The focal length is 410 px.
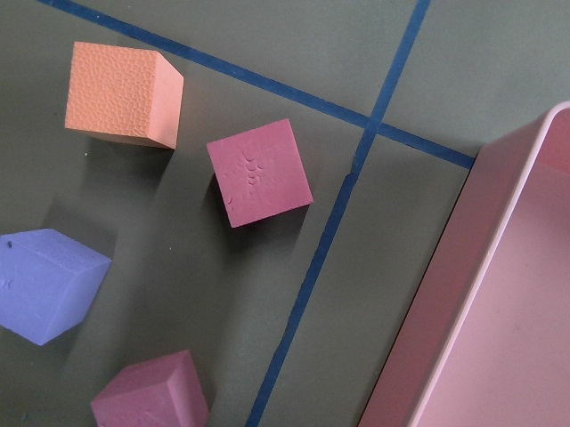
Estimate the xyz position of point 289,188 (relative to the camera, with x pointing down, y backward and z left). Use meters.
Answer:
(-0.016, -0.283, -0.003)

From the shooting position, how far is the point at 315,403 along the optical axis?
1.143 feet

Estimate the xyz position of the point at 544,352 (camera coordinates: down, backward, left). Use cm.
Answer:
(11.6, -33.7, -21.4)

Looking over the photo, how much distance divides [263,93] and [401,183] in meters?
0.14

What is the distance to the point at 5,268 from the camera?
290mm

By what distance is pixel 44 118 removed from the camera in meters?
0.35

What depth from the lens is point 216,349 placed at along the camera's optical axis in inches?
13.74

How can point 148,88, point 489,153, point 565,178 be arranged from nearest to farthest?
1. point 148,88
2. point 489,153
3. point 565,178

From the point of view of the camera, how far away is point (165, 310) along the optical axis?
34.9 centimetres

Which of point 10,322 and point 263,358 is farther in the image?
point 263,358

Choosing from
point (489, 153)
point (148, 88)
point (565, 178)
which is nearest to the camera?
point (148, 88)

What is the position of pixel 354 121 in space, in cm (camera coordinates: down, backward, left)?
(-7.5, -33.7, -5.7)

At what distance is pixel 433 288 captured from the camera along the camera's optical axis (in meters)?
0.30

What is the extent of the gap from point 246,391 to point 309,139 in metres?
0.22

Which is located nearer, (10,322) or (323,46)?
(10,322)

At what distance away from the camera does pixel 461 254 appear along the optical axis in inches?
10.88

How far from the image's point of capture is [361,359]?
0.35 meters

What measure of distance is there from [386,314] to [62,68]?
0.34 m

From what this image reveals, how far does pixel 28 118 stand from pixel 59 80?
42 millimetres

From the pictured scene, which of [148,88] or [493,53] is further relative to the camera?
[493,53]

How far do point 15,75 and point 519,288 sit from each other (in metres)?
0.46

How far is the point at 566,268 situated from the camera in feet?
1.09

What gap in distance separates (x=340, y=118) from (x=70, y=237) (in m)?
0.25
